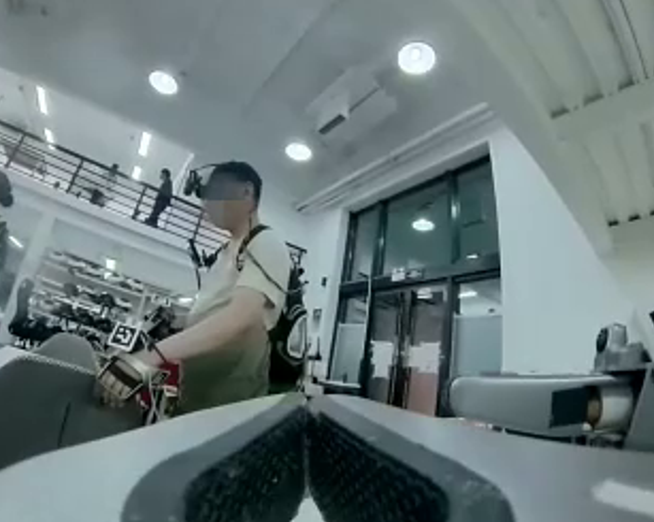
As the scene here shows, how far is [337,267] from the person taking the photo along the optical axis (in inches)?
262.59

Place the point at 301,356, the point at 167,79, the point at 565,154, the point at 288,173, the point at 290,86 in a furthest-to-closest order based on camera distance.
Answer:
1. the point at 288,173
2. the point at 290,86
3. the point at 167,79
4. the point at 565,154
5. the point at 301,356

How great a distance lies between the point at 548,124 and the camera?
1.663m

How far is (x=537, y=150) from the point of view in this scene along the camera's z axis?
1.777 m

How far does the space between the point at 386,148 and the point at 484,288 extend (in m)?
3.352

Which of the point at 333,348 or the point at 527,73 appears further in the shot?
the point at 333,348

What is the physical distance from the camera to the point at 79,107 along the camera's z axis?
217.14 inches

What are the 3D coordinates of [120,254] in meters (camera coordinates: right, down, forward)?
(-3.924, -0.075, 5.422)

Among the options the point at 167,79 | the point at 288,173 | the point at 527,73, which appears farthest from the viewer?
the point at 288,173

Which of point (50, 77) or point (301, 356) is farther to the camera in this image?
point (50, 77)

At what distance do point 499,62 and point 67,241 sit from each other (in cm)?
662.5

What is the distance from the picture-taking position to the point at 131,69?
5.148 m

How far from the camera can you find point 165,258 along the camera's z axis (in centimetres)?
586.9

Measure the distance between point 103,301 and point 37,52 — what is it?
5.536 metres

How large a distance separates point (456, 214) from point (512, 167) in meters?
1.208

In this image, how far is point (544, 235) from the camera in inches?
137.46

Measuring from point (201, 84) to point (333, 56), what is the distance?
2.787 metres

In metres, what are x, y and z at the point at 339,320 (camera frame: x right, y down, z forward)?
(0.261, 1.191, 6.378)

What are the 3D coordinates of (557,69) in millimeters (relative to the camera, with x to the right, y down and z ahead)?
(1330, -1055, 1445)

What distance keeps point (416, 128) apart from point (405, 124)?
0.226 metres

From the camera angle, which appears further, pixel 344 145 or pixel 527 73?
pixel 344 145

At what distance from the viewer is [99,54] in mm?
4731

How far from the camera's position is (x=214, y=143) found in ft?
22.054
